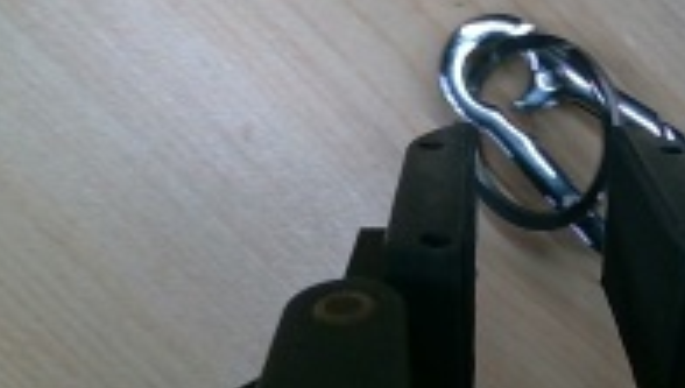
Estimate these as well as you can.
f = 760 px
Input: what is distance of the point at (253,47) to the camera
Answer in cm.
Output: 13.2 cm or so.
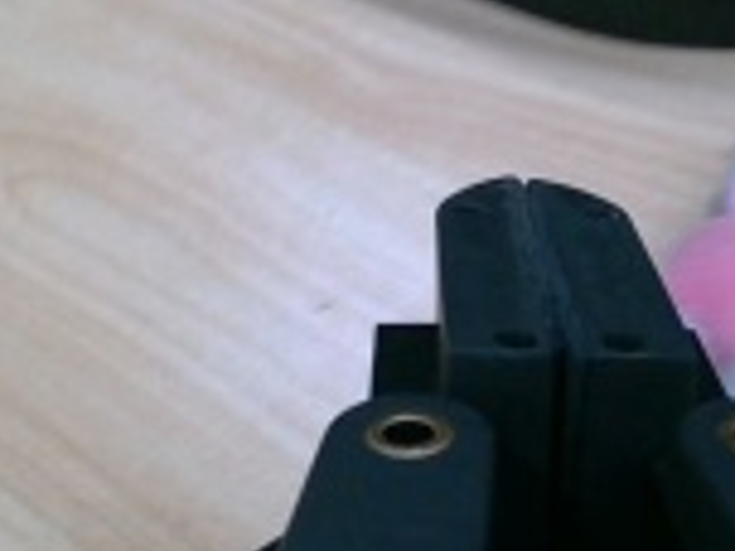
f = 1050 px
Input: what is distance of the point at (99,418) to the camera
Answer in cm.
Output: 17.3 cm or so.
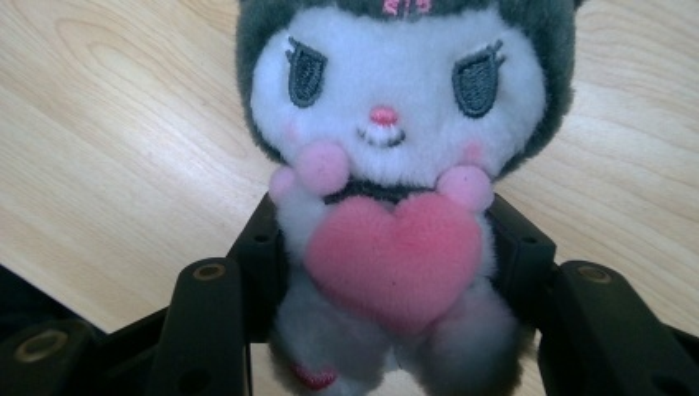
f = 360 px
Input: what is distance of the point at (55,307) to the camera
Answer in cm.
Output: 27.0 cm or so.
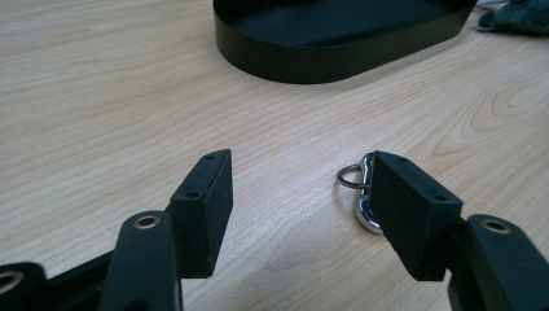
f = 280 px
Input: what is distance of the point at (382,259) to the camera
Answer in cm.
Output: 13.3 cm or so.
